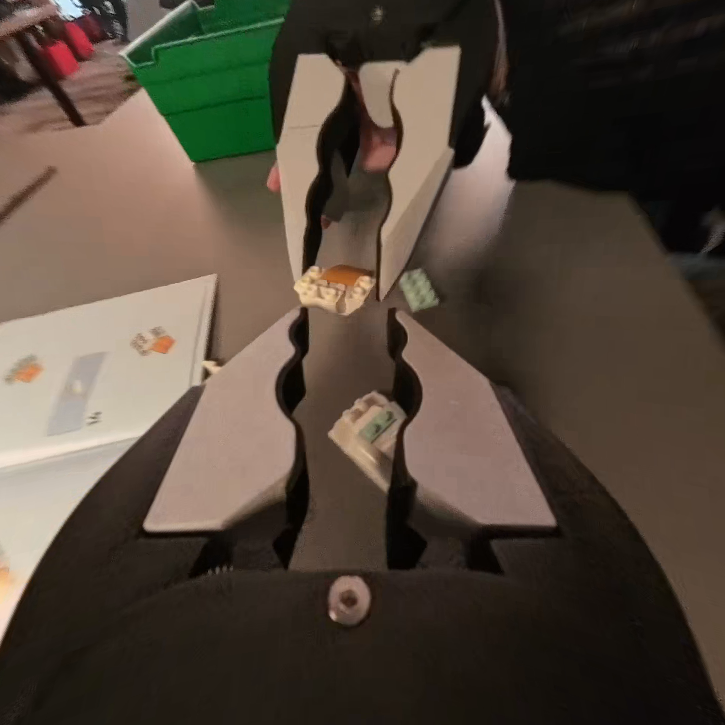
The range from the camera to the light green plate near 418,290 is 22.9 cm.
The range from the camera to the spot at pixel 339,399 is 19.4 cm.
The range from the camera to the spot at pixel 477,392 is 9.4 cm.
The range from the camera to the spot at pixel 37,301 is 28.4 cm.
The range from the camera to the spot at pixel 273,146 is 37.7 cm.
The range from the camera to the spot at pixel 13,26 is 204.0 cm.
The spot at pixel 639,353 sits 18.7 cm from the camera.
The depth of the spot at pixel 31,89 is 386.4 cm.
